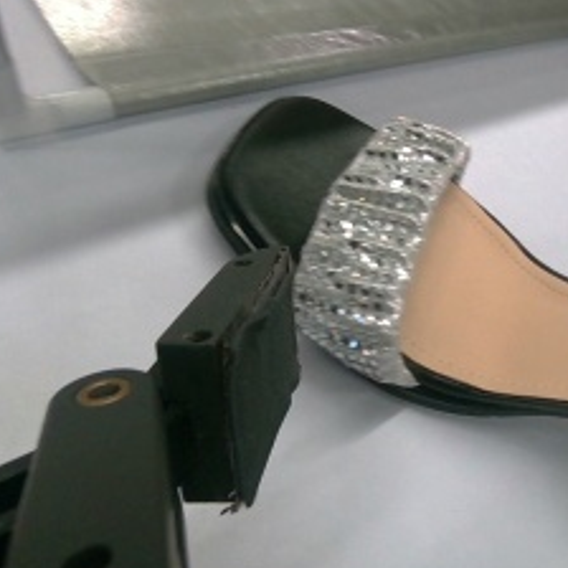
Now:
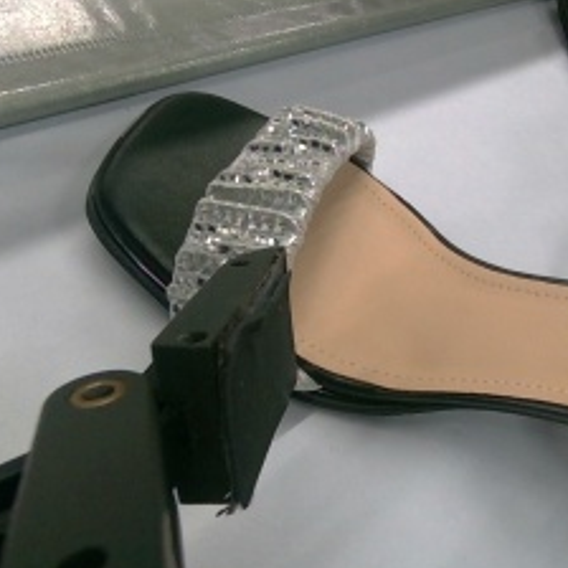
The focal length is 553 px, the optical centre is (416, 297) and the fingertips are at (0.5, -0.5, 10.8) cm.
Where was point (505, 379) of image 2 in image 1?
out of view
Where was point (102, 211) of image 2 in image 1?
[223, 201]
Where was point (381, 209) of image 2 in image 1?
[471, 220]
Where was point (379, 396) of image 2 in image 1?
[472, 397]
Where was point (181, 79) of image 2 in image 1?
[285, 83]
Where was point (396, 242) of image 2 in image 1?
[486, 252]
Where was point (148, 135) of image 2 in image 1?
[263, 133]
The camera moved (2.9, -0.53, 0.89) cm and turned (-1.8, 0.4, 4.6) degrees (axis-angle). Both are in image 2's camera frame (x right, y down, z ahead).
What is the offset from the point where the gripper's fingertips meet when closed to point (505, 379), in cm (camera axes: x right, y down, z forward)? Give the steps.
Match in image 1: out of view, so can't triangulate
Depth: about 15.8 cm
Right of the camera = (x - centre x) * depth / focal length = (505 - 416) * 15.8 / 553 = 2.5 cm
Down from the camera = (y - centre y) * depth / focal length = (379 - 297) * 15.8 / 553 = 2.3 cm
Offset = (right, down, depth) - fingertips = (2.5, 2.3, 15.8) - (0.5, -0.5, 10.8) = (2.0, 2.8, 5.0) cm
Between the fingers? no
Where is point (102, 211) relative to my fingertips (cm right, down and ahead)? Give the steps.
Match in image 1: (223, 201)
Lens distortion: small
Corrected for the turn = (223, 201) rotated by (1.8, -0.4, -4.6) degrees = (210, 199)
Parallax in x = 210 - 102 = 108 px
Pixels from centre = 210 - 416 = -206 px
Depth = (focal length * move right - pixels from centre * move ahead) / parallax = (553 * 2.9 - (-206) * 0.89) / 108 = (1603.7 - (-183.34)) / 108 = 1787.04 / 108 = 16.5 cm
Right of the camera = (x - centre x) * depth / focal length = (102 - 416) * 16.5 / 553 = -9.4 cm
Down from the camera = (y - centre y) * depth / focal length = (211 - 297) * 16.5 / 553 = -2.6 cm
Offset = (right, down, depth) - fingertips = (-9.4, -2.6, 16.5) - (0.5, -0.5, 10.8) = (-9.9, -2.1, 5.7) cm
Between the fingers? no
